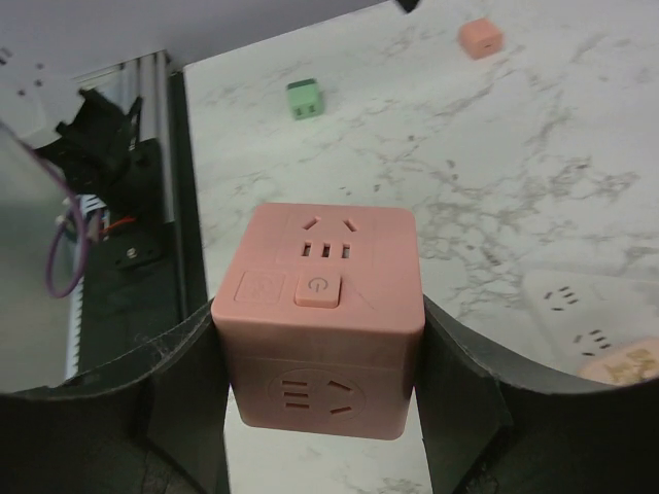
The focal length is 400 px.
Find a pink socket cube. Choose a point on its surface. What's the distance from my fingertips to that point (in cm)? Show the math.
Where the fingertips would meet: at (322, 304), depth ≈ 14.9 cm
Pink socket cube: at (319, 318), depth ≈ 10.7 cm
Ahead = object depth - fingertip depth = 10.7 - 14.9 = -4.2 cm
Right of the fingertips ≈ 0.0 cm
Down from the fingertips ≈ -0.2 cm
Straight-line distance = √(ahead² + right² + down²) = √((-4.2)² + 0.0² + (-0.2)²) = 4.2 cm
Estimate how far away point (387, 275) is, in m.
0.119
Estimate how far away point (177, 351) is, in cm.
9.2
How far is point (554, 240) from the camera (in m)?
0.407
